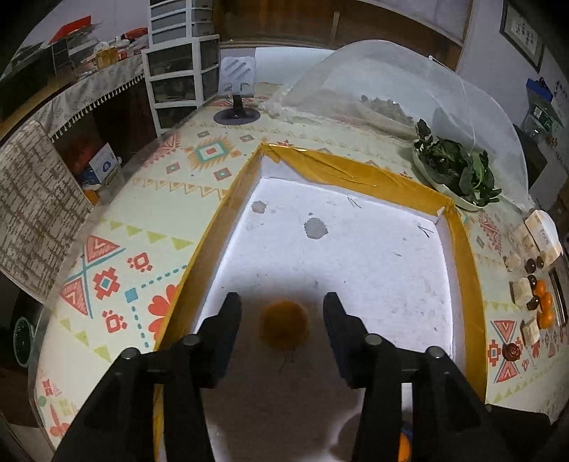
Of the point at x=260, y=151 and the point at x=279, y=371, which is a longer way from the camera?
the point at x=260, y=151
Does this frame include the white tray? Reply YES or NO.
YES
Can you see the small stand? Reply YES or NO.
YES
